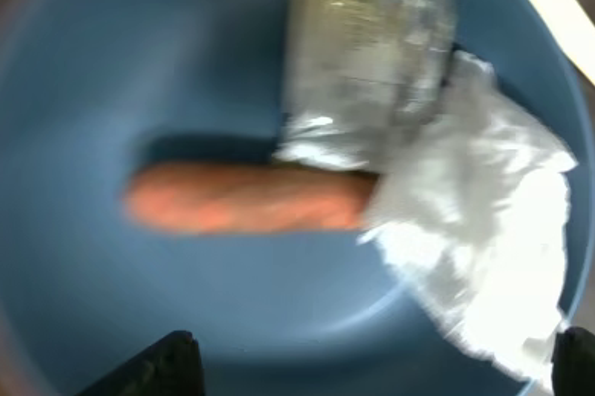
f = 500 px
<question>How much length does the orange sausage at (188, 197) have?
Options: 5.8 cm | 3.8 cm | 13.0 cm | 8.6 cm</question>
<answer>8.6 cm</answer>
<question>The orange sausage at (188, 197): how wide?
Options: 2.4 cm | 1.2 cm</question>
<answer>2.4 cm</answer>
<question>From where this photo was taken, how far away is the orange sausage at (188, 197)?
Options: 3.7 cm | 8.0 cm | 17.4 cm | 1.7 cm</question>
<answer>17.4 cm</answer>
